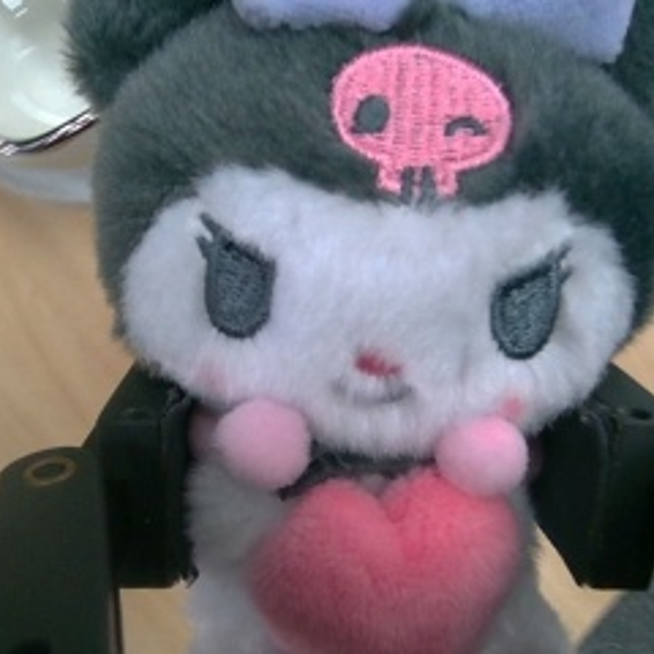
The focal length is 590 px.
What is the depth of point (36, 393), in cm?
28.7
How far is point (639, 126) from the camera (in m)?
0.066
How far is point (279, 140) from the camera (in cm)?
6.5
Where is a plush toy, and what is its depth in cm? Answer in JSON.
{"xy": [382, 186], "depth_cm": 6.5}
